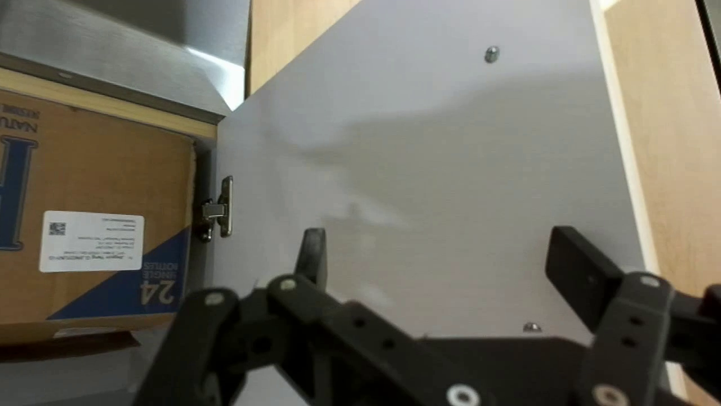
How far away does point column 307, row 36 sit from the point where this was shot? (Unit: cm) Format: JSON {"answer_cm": 56.3}
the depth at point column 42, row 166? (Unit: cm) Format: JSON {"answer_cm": 34.3}
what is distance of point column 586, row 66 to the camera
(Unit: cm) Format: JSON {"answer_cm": 16.2}
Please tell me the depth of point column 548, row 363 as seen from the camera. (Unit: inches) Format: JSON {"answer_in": 3.5}
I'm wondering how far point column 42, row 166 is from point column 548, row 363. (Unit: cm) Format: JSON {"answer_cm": 40.3}
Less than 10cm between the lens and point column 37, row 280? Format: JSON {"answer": false}
